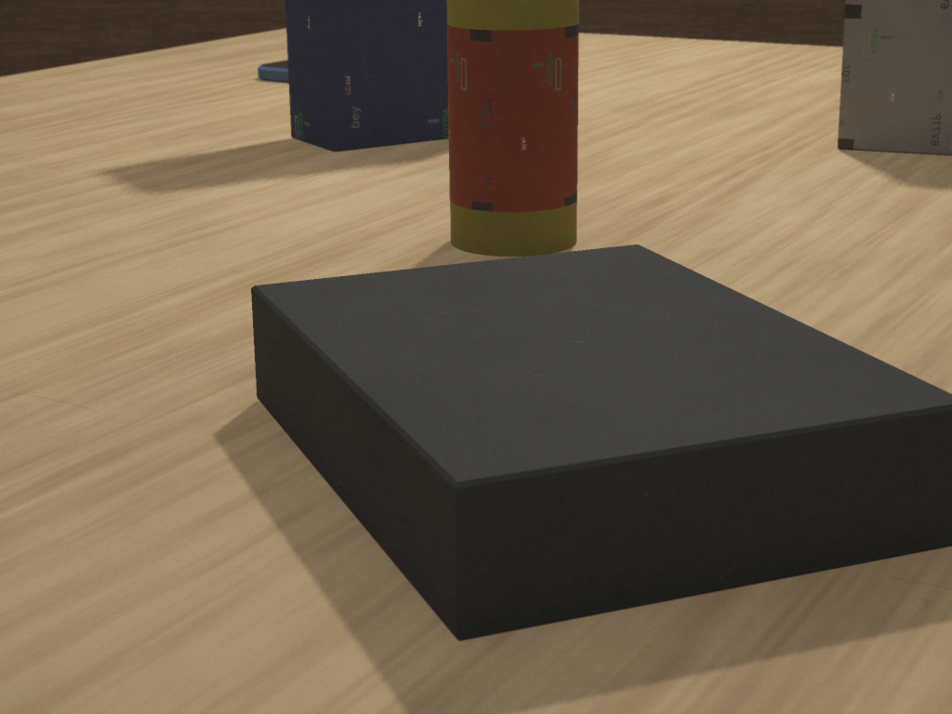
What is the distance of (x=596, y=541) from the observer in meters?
0.29

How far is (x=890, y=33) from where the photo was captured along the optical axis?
0.70 meters

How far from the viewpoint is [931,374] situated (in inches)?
16.57

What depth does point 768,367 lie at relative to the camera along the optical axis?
13.06 inches

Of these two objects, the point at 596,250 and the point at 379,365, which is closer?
the point at 379,365

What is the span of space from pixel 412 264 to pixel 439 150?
20.4 cm

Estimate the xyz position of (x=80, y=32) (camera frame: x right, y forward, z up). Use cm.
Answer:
(-76.5, 317.5, 62.8)

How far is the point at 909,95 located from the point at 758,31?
259.0 cm

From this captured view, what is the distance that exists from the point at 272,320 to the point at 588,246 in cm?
19.6

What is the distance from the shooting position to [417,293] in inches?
15.30

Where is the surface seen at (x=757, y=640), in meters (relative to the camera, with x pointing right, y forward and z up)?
(0.048, 0.283, -0.049)

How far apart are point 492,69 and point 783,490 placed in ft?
0.85

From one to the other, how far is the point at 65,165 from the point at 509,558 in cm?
47.5

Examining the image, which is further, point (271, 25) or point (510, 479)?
point (271, 25)

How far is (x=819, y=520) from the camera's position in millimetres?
304

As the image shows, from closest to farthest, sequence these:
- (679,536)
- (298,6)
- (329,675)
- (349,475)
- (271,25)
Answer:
1. (329,675)
2. (679,536)
3. (349,475)
4. (298,6)
5. (271,25)

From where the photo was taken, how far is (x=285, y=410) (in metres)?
0.38

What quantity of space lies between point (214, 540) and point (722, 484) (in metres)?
0.10

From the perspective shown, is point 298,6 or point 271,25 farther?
point 271,25

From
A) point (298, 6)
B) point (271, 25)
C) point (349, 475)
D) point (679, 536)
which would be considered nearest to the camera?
point (679, 536)

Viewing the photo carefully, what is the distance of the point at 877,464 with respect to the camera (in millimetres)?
306

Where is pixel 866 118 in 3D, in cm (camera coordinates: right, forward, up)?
(16.9, 71.1, 10.3)

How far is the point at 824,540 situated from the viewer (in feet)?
1.00
